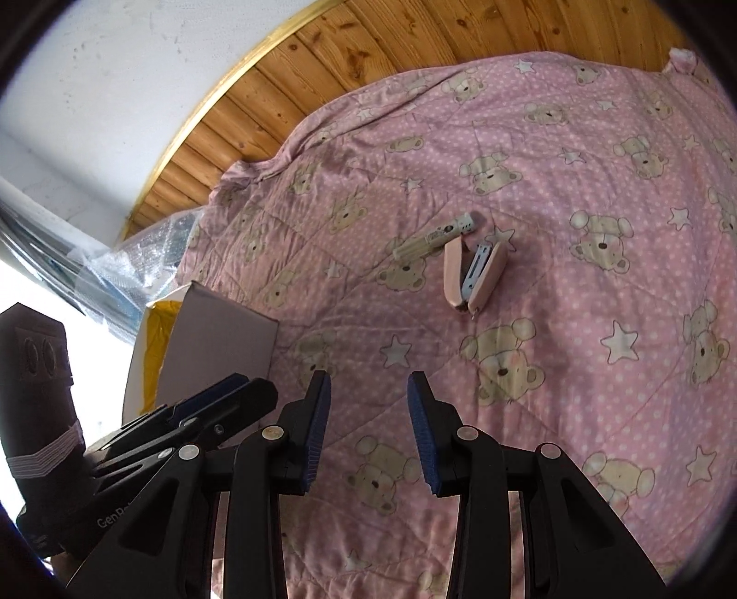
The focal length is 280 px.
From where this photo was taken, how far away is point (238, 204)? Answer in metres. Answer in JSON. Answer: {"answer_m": 0.542}
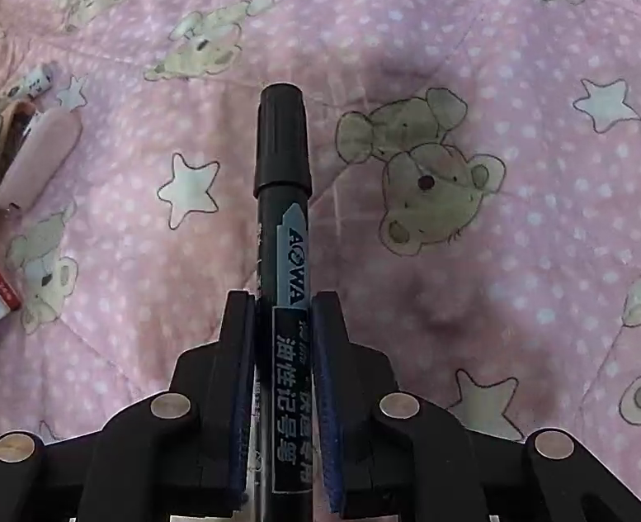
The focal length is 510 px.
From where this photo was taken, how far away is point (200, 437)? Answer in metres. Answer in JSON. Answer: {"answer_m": 0.079}
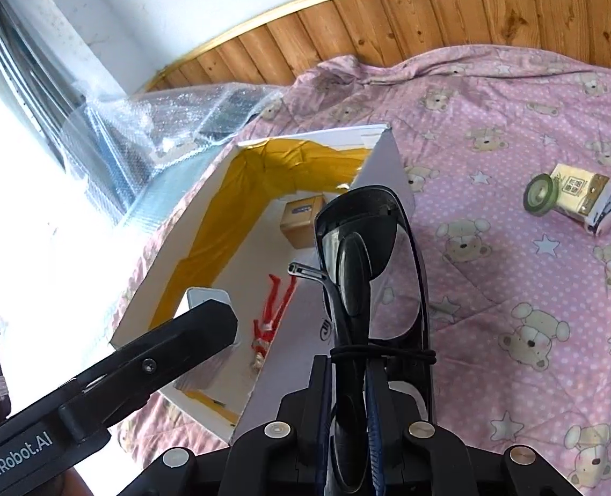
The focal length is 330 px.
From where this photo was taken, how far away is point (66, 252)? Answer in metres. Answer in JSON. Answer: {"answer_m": 0.943}
